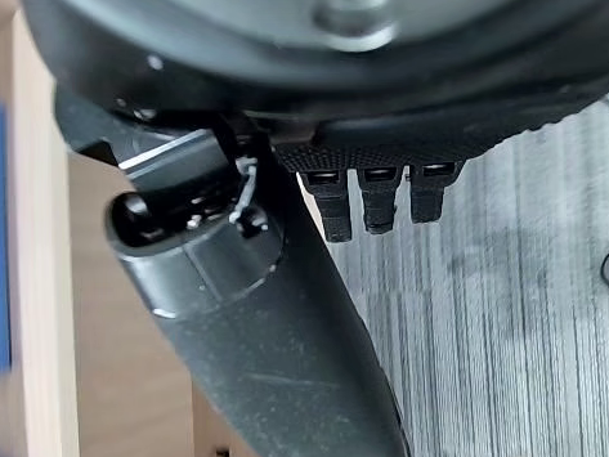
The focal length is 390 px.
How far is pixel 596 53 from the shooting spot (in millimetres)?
51

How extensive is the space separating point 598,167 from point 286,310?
0.600m

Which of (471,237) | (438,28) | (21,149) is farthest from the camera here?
(471,237)

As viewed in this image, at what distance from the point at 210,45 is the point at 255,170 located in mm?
20

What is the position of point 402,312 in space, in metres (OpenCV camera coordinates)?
(0.172, 0.146, 0.659)

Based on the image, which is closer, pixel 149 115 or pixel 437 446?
pixel 149 115

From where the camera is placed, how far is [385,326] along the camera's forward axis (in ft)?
2.223

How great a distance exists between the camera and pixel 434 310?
2.040 feet

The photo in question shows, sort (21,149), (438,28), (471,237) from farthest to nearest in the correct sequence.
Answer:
(471,237) > (21,149) > (438,28)

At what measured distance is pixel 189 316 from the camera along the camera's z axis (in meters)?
0.062

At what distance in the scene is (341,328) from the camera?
0.240 ft

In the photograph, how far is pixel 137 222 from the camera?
0.066 meters

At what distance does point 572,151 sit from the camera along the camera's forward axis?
0.523 metres

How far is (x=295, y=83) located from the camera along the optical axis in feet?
0.173

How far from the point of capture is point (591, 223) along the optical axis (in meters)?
0.501

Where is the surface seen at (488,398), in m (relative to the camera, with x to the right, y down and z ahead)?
(0.285, 0.262, 0.557)

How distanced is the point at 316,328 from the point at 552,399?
607 millimetres

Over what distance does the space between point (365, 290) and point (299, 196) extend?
660 mm

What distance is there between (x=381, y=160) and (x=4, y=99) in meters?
0.559

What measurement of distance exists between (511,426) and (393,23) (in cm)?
65.7

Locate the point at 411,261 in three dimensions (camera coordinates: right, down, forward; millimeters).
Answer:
(185, 57, 656)

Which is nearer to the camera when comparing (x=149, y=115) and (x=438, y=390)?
(x=149, y=115)

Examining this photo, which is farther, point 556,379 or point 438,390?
point 438,390
